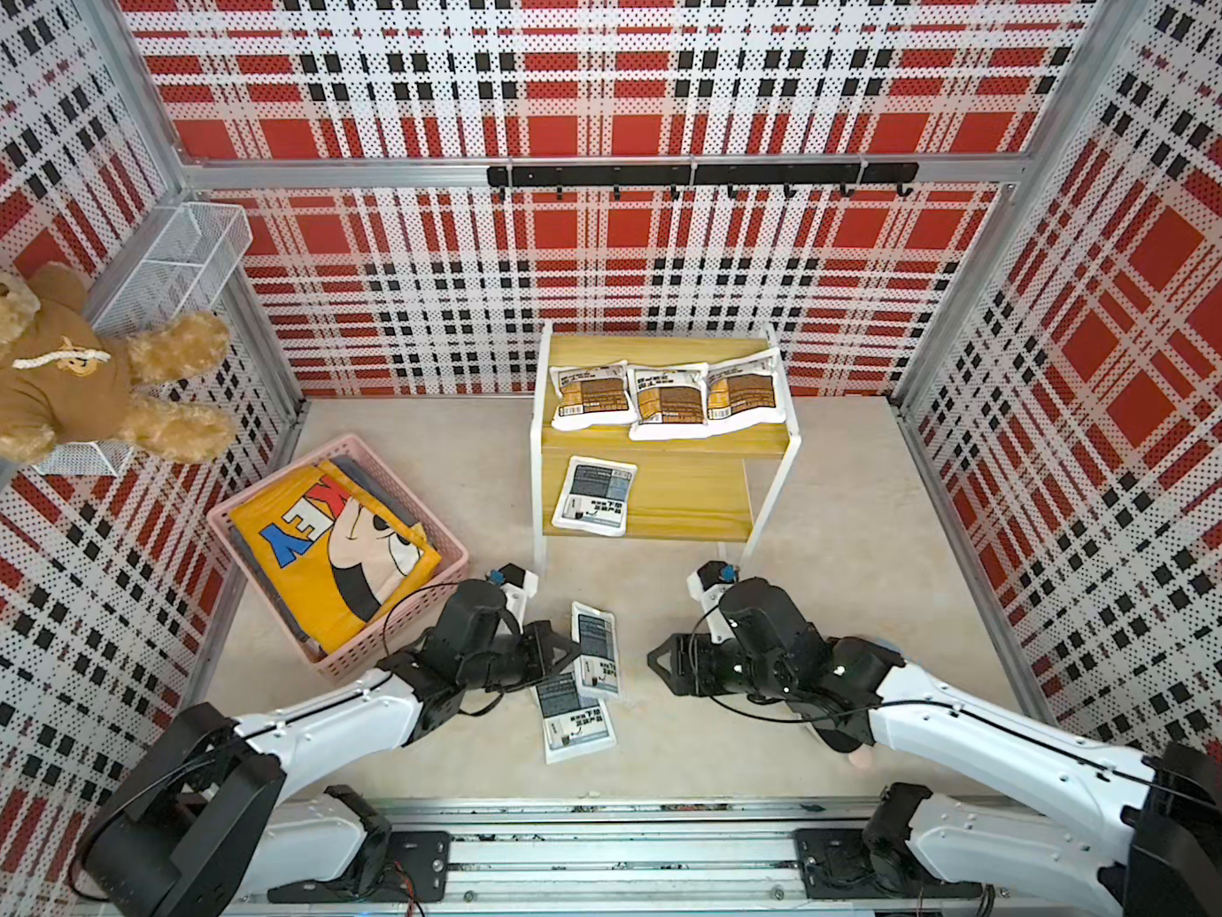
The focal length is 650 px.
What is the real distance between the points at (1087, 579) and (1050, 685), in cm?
17.6
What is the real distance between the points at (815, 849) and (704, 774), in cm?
14.3
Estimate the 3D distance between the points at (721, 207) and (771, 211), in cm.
7.9
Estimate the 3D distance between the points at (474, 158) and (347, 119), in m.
0.173
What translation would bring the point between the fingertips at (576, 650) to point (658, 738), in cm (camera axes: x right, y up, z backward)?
10.4, -10.8, 1.5
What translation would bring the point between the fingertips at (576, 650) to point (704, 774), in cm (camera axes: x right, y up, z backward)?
16.1, -14.9, 2.5
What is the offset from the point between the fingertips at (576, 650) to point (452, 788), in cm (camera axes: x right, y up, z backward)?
-15.5, -16.1, 3.5
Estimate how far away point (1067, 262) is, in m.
0.878
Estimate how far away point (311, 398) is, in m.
1.270
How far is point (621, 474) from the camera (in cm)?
90.5
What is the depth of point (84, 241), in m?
0.759
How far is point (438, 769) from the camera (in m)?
0.836
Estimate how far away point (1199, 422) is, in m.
0.695
